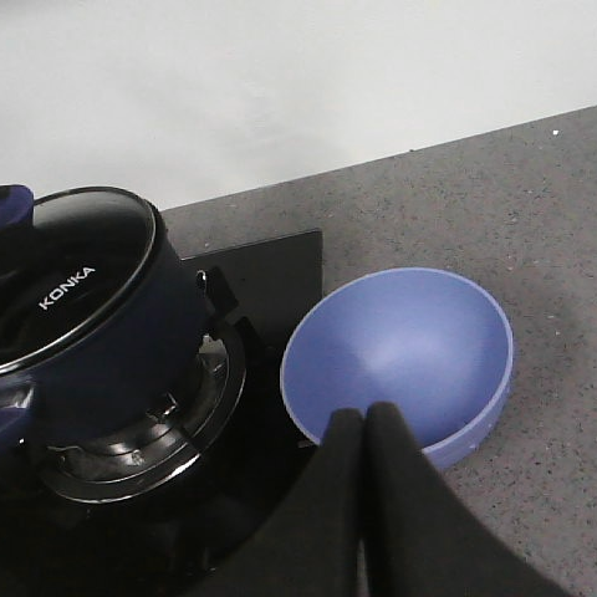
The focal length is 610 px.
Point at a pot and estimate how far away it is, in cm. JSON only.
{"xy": [88, 314], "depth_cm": 35.7}
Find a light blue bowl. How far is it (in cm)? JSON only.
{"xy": [416, 338], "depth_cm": 46.8}
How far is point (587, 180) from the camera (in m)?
0.57
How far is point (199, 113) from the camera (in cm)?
62.8
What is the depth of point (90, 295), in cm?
36.7
